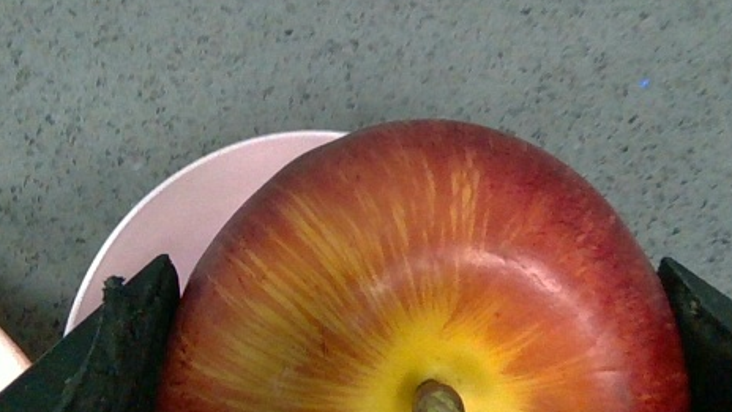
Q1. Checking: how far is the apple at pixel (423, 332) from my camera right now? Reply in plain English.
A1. The apple at pixel (423, 332) has a depth from the camera of 7.4 cm.

